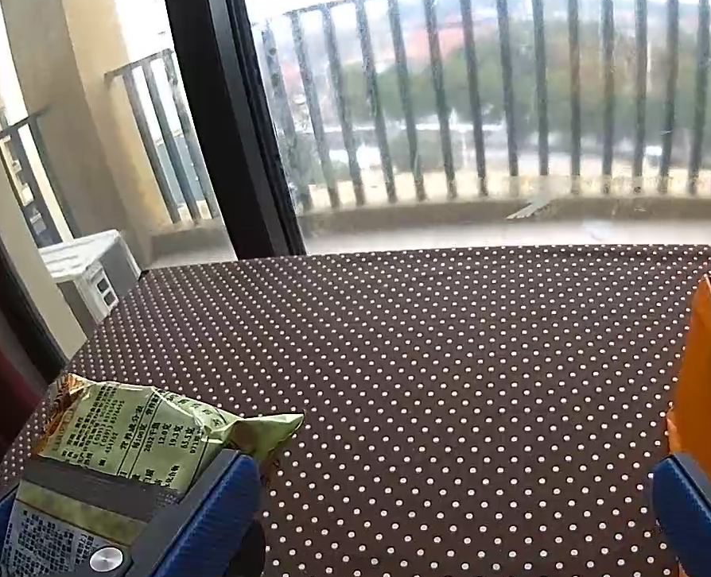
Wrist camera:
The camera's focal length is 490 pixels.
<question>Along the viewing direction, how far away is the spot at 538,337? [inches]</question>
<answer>13.7 in</answer>
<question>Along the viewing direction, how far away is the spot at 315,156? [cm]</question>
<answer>68.6 cm</answer>
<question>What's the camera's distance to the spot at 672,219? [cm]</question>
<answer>59.2 cm</answer>
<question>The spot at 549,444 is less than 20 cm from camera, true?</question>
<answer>no</answer>
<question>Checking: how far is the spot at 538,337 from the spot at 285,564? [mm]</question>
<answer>239 mm</answer>
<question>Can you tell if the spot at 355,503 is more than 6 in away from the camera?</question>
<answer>yes</answer>
